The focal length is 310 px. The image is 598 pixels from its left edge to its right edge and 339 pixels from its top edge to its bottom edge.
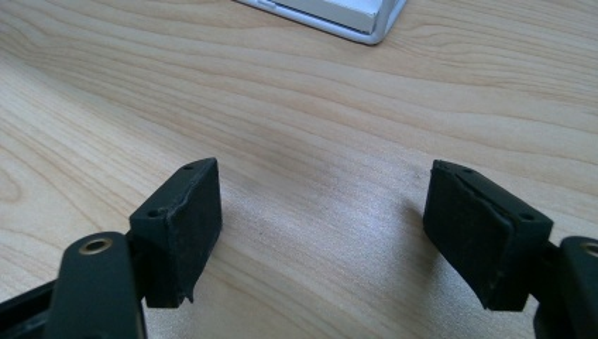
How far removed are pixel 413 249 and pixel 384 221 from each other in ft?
0.043

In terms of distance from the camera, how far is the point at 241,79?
136 millimetres

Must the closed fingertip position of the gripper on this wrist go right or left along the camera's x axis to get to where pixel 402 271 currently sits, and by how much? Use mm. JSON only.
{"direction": "right", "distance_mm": 25}

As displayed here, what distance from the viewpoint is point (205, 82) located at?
0.442 ft

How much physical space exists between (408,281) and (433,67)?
97 millimetres

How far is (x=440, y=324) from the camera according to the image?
9.1cm

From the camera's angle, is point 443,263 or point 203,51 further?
point 203,51

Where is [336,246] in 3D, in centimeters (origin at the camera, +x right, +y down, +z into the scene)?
(1.3, 2.6, 10.2)

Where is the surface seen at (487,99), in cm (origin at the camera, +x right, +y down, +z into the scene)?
(8.1, -3.0, 13.1)

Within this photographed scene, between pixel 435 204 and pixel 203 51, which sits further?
pixel 203 51

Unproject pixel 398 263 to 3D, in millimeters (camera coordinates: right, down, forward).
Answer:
(32, 31, 99)

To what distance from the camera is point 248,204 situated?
0.109 meters

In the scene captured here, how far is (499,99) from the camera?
13.1cm

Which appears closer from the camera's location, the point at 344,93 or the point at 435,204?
the point at 435,204

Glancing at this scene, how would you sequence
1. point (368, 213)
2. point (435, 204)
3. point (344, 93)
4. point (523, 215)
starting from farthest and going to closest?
point (344, 93) > point (368, 213) > point (435, 204) > point (523, 215)

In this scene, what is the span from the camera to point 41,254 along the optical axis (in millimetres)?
100

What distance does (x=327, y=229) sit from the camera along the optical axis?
105mm

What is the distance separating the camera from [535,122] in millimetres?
126

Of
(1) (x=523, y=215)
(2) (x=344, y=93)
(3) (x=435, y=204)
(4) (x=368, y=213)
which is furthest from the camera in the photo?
(2) (x=344, y=93)

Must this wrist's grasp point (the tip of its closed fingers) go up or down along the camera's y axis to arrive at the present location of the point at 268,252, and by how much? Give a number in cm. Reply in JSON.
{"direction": "down", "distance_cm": 2.1}

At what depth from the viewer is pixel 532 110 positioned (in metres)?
0.129

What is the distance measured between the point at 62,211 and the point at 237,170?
62 millimetres

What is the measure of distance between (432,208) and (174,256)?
6.9 centimetres

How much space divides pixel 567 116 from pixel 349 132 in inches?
3.65

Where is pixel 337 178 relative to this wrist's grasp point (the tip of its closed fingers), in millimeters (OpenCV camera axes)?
(6, -3, 1)

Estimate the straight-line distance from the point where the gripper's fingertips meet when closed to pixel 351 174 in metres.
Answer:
0.012
